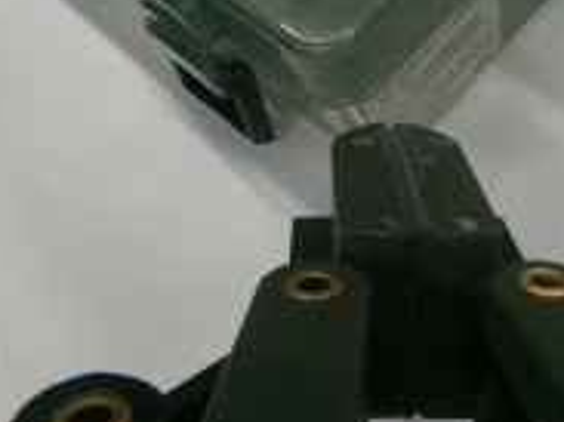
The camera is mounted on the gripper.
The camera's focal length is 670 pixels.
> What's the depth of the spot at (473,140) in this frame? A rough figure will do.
0.13m
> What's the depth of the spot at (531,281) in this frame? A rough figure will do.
0.07m
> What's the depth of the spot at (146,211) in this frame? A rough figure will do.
0.15m
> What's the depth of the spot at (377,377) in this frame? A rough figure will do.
0.08m
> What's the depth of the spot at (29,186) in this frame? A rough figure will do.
0.17m
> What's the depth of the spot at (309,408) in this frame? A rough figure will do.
0.06m
